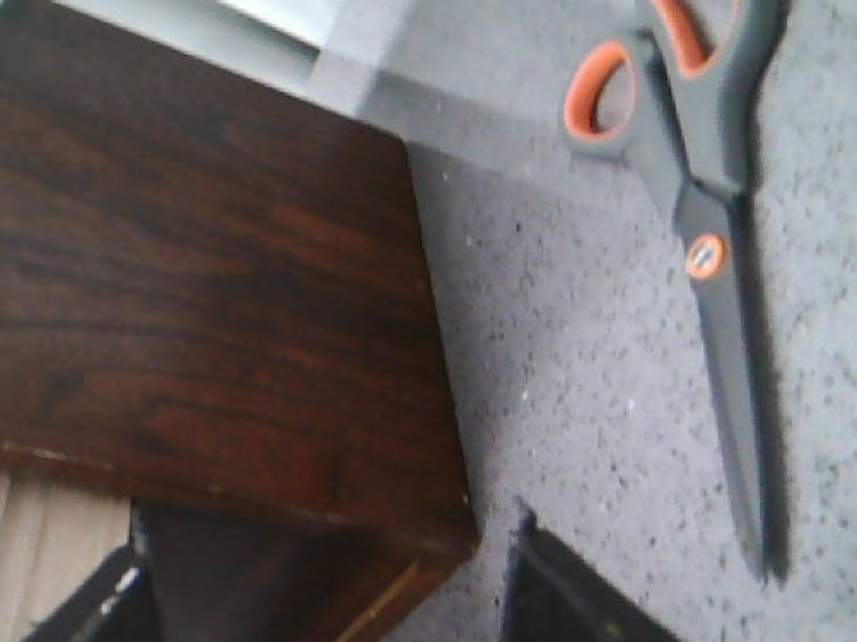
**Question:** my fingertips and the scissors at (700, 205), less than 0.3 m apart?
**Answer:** yes

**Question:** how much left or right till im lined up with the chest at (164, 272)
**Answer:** 0.055 m to the left

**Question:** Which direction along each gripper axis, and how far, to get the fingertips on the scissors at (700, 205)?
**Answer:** 0.093 m to the right, 0.037 m up and 0.107 m forward

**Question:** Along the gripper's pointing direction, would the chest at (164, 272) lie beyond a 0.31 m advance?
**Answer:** no

